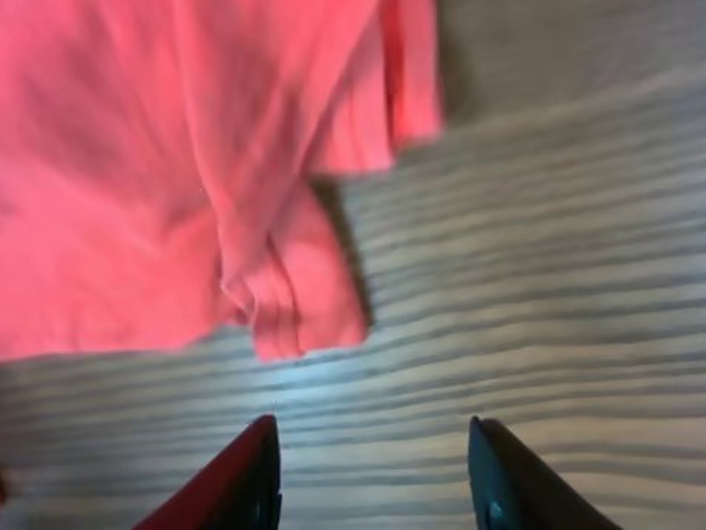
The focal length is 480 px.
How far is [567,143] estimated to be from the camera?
12.3cm

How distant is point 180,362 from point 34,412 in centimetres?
9.9

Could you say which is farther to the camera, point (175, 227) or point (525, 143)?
point (175, 227)

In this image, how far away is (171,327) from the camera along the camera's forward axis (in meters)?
0.18

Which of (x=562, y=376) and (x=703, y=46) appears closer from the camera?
(x=703, y=46)

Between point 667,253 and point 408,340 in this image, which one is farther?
point 408,340

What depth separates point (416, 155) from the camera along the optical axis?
0.444 ft

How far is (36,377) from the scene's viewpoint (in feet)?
0.75

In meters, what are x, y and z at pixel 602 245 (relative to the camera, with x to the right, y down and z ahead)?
(0.071, -0.006, 0.131)

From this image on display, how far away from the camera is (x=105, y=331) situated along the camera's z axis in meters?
0.19

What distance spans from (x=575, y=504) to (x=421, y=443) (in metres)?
0.13

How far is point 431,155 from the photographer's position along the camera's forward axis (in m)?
0.13

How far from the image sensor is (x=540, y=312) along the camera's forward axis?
0.14m

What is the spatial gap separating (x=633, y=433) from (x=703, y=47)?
0.388ft

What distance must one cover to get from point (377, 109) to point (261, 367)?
0.362 ft

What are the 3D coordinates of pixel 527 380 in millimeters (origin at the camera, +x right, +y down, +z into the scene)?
(58, 39, 156)

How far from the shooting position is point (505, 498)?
7.0 centimetres

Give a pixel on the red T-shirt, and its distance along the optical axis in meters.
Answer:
(140, 175), 0.150 meters
